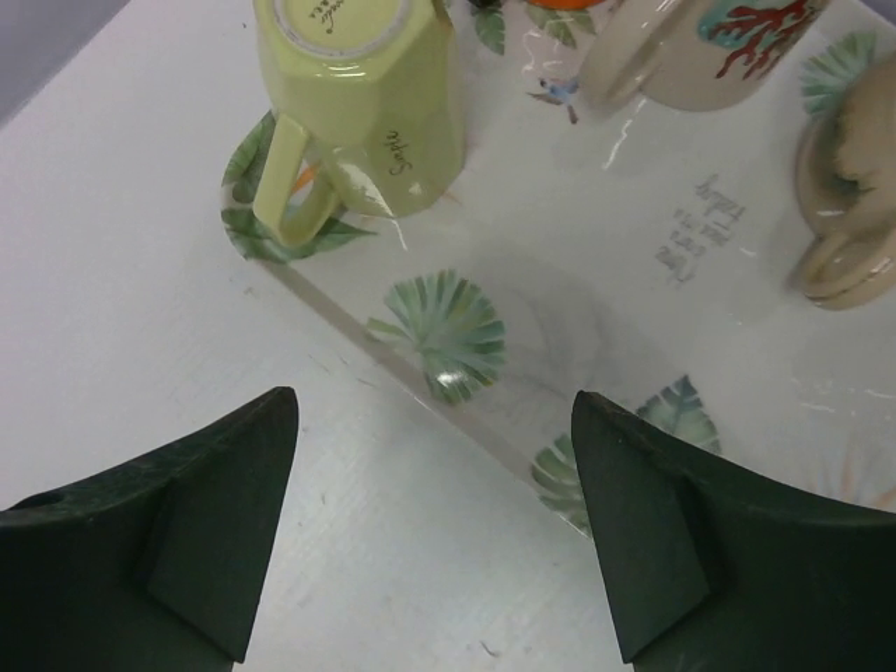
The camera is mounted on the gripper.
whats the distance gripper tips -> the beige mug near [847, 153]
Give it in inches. Roughly 8.6 in.
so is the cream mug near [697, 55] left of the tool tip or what no
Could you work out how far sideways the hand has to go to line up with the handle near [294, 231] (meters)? Approximately 0.068 m to the left.
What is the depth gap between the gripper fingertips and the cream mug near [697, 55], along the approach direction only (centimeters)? It's 17.9 cm.
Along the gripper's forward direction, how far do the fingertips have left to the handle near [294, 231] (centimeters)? Looks like 12.3 cm.
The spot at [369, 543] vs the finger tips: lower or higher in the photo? In the photo, the spot at [369, 543] appears lower than the finger tips.
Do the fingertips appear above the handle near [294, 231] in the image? No.
